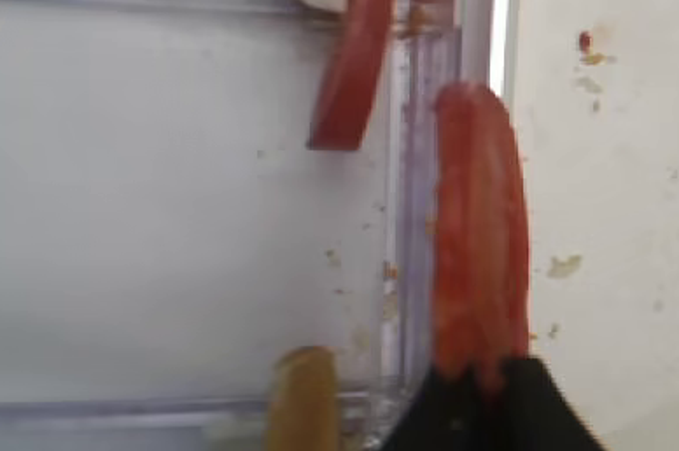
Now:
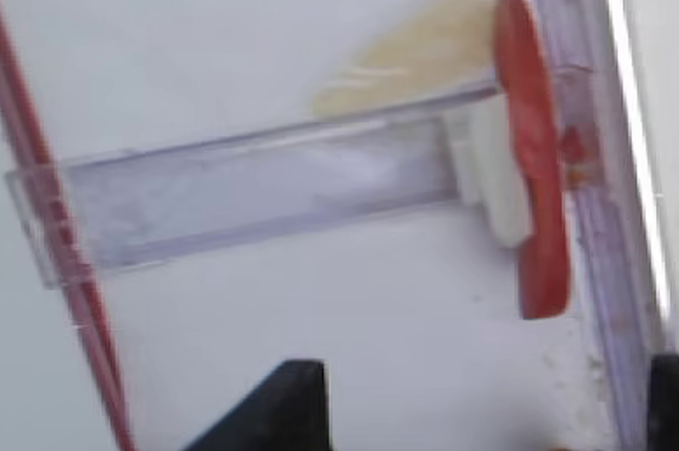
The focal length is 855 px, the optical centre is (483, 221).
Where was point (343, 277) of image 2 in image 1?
[86, 82]
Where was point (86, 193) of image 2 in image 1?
out of view
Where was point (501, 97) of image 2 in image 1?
out of view
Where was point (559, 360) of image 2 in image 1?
[349, 258]
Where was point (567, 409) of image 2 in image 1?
[348, 326]
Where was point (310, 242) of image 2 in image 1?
[50, 24]
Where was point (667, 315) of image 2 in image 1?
hidden
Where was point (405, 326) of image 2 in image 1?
[156, 168]
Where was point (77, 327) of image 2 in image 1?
out of view
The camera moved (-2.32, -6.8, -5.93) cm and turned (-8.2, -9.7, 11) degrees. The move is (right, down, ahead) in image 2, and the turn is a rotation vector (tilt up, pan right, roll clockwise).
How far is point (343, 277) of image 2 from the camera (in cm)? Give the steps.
Match in image 1: (86, 82)
Lens distortion: small
Without the rotation = (86, 82) rotated by (8.2, 9.7, -11) degrees = (213, 29)
Shift in y = 29 − 277 = -248 px
Pixels from centre = 29 − 221 = -192 px
Depth = (focal length × move down − pixels from centre × move ahead) / shift = (855 × (-6.8) − (-192) × (-5.93)) / (-248) = (-5814 − 1138.56) / (-248) = -6952.56 / (-248) = 28.0 cm
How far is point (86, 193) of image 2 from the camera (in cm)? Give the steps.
Match in image 1: out of view, so can't triangulate
Depth by eye ≈ 27.1 cm
